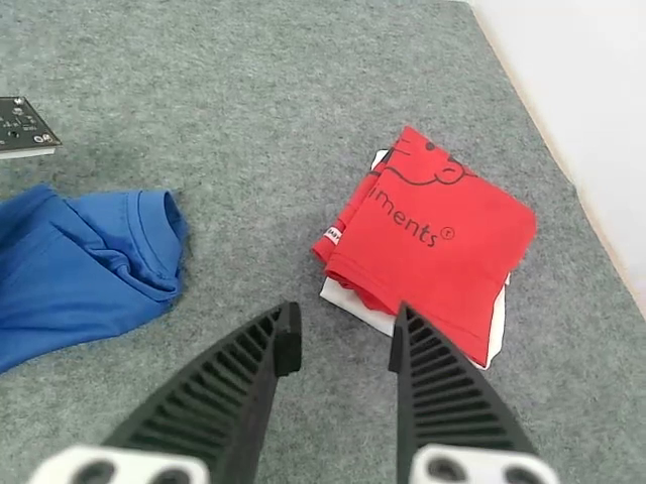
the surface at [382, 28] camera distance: 21.2 in
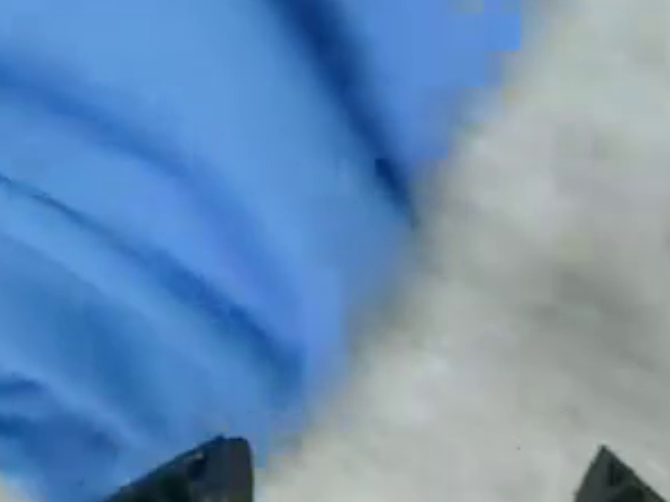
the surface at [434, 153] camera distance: 6.8 in
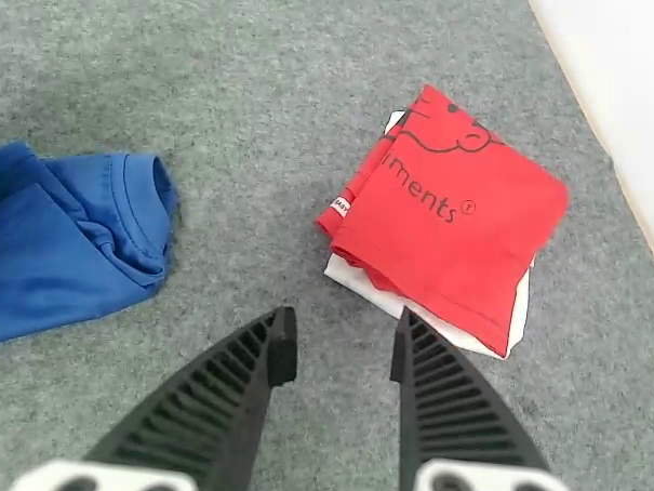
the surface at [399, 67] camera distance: 17.7 in
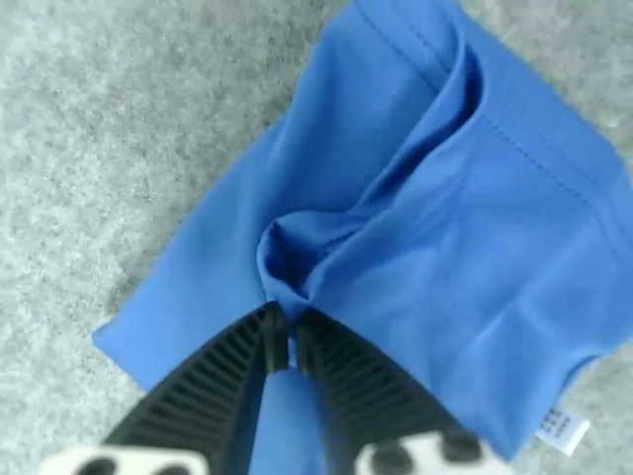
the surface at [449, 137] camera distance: 5.0 in
